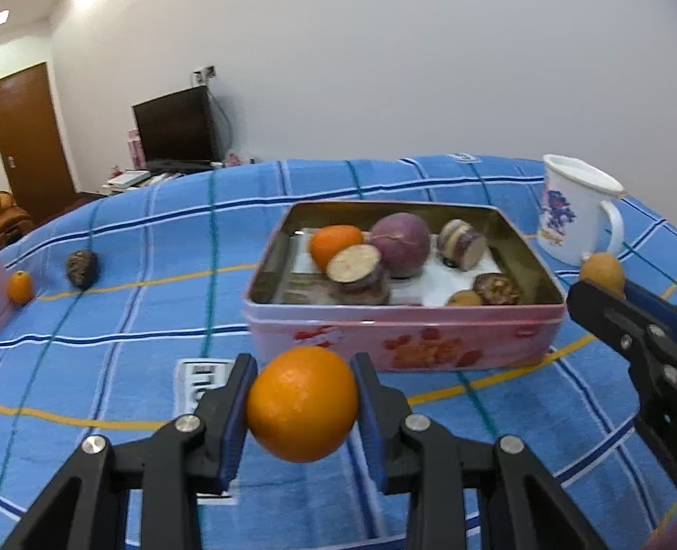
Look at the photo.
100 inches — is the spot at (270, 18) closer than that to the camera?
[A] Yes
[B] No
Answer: [A] Yes
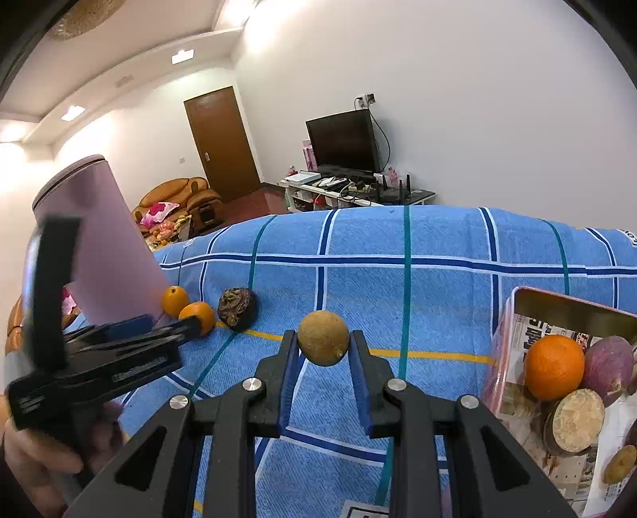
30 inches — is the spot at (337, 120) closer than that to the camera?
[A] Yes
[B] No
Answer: [B] No
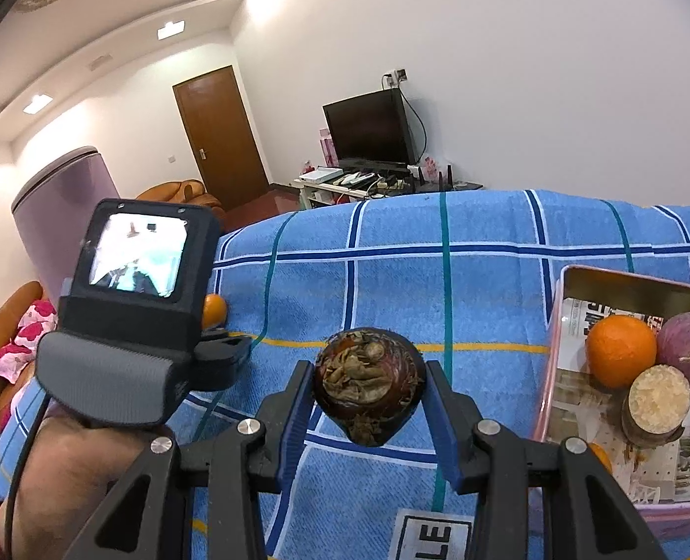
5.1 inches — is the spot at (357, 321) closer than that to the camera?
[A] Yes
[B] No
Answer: [B] No
